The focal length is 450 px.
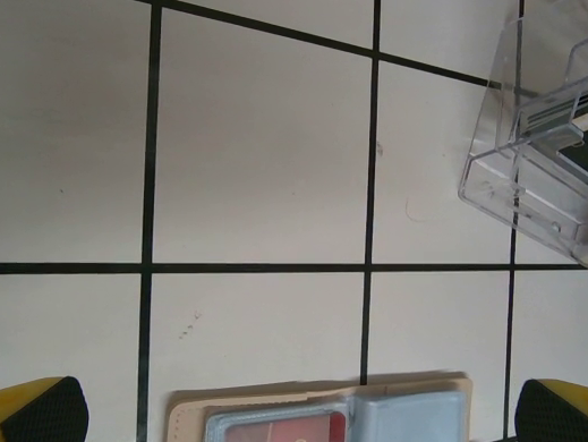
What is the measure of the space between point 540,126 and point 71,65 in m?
0.20

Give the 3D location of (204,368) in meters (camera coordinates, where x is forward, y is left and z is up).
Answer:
(0.175, 0.035, -0.058)

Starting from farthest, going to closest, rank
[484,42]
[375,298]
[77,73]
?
1. [484,42]
2. [375,298]
3. [77,73]

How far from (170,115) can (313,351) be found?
11.5 cm

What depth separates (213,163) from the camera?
177 mm

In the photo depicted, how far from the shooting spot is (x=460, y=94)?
0.23m

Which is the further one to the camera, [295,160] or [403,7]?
[403,7]

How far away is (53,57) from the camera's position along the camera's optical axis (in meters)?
0.15

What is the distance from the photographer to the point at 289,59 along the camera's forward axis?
192 millimetres

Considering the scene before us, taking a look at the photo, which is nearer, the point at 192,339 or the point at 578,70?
the point at 192,339

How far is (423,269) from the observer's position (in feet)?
0.73

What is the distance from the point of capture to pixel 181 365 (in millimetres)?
171

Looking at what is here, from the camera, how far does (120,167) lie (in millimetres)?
162

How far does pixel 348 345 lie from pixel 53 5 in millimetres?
176

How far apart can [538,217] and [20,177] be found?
25.8cm

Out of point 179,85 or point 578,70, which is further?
point 578,70

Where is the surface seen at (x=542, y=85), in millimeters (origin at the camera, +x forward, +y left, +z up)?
(263, -145, 79)

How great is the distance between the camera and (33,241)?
15.0cm

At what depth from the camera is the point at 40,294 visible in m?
0.15

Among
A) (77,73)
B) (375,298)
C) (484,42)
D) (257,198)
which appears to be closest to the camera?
(77,73)

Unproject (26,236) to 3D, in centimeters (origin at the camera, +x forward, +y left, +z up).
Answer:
(14.9, 9.0, -0.5)

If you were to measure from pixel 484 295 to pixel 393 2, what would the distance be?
157 mm

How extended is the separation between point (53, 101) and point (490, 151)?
8.20 inches
